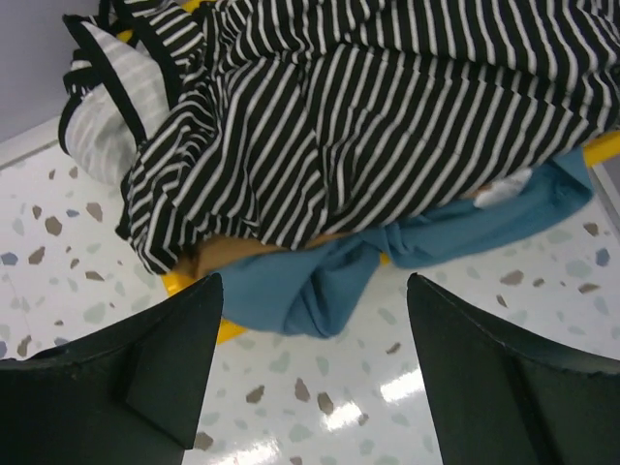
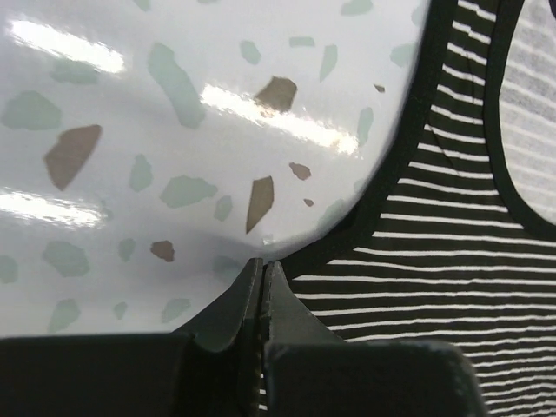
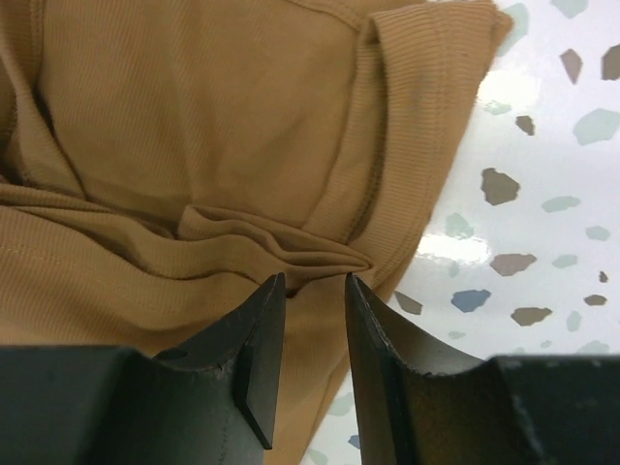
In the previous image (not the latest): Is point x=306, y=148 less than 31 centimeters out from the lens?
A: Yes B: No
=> A
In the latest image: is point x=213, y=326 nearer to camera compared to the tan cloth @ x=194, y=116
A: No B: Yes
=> B
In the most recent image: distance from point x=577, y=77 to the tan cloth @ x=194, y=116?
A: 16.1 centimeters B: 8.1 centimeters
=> A
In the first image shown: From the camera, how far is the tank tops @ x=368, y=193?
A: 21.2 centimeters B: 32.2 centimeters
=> A
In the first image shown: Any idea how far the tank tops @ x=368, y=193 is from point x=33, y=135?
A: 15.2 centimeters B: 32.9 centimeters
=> B
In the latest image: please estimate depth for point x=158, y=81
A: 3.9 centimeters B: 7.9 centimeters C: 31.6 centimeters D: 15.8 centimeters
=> D
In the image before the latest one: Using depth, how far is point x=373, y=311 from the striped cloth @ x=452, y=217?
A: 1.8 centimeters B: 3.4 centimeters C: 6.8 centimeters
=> C
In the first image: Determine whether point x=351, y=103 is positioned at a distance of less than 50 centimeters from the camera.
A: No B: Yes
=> B
